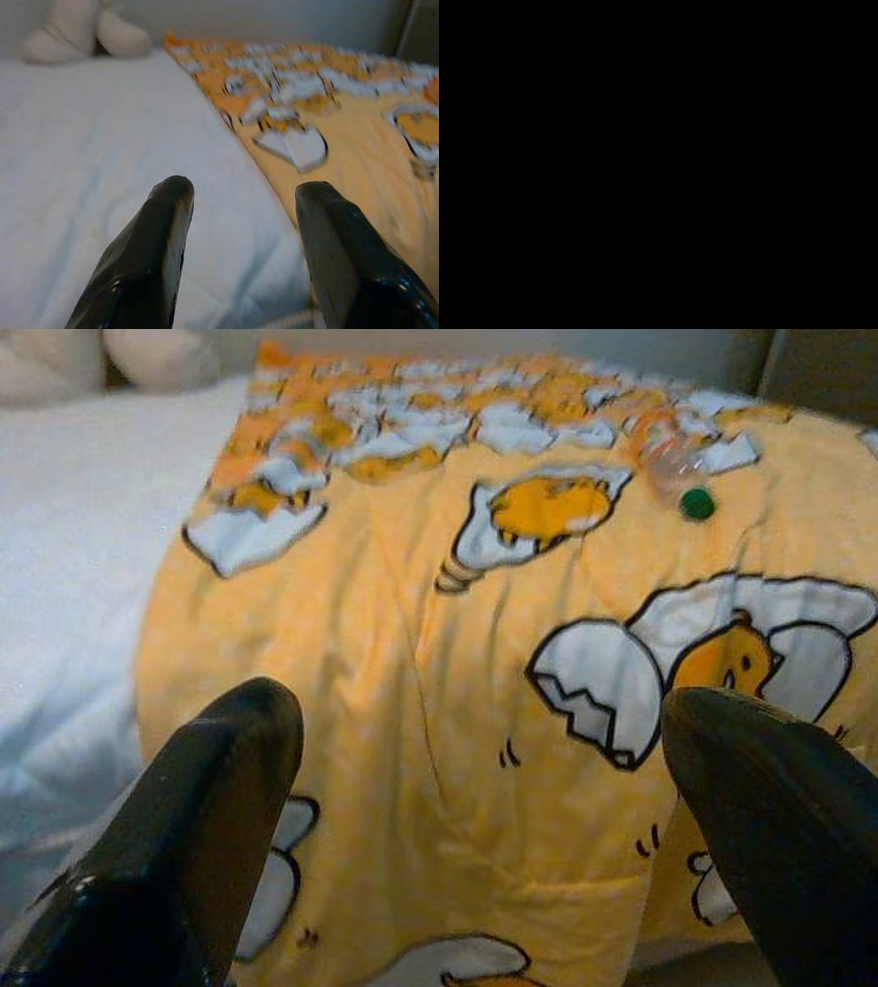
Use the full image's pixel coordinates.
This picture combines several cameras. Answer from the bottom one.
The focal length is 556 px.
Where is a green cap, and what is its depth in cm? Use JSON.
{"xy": [696, 504], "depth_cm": 51.4}
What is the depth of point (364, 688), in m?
0.380
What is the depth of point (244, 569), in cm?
44.7
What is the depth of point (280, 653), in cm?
38.6
